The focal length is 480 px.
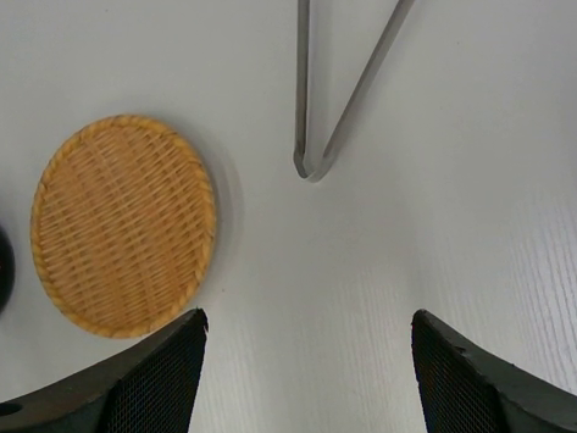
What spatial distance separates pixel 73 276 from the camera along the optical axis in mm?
407

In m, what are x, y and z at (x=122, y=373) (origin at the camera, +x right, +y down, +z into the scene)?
(-0.032, 0.031, 0.093)

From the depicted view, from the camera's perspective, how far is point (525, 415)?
0.228 feet

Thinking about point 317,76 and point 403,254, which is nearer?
point 403,254

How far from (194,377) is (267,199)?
24.1 centimetres

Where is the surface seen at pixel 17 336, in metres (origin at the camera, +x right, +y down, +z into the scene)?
(-0.248, 0.110, 0.443)

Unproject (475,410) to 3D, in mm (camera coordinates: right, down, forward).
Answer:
(36, 37, 87)

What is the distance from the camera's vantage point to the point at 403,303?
0.321 meters

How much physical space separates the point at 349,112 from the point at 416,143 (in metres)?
0.053

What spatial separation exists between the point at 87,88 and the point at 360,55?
0.802 ft

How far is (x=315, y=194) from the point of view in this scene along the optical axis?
352 mm

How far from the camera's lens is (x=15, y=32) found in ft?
1.553

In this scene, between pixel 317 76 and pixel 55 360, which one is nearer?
pixel 317 76

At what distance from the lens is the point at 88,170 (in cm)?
41.1

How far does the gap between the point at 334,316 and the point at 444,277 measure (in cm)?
8.2

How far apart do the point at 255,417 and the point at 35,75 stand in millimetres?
365

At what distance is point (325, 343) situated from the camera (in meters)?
0.339

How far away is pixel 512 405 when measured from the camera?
0.075m

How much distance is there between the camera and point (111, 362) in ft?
0.329

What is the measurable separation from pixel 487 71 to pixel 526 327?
0.171m

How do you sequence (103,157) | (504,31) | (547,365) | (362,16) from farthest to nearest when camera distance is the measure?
1. (103,157)
2. (362,16)
3. (504,31)
4. (547,365)

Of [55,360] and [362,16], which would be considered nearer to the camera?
[362,16]

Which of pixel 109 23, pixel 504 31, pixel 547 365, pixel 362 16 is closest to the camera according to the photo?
pixel 547 365
